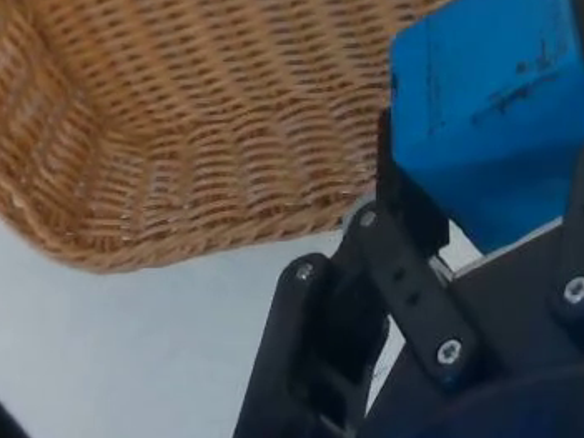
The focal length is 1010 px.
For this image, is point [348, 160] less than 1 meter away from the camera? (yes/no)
yes
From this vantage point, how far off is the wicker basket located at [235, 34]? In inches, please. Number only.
16.3
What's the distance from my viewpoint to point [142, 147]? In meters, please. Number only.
0.457
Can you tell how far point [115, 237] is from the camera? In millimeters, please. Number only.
437
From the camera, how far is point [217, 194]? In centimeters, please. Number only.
43.1
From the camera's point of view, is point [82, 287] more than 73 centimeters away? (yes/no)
no
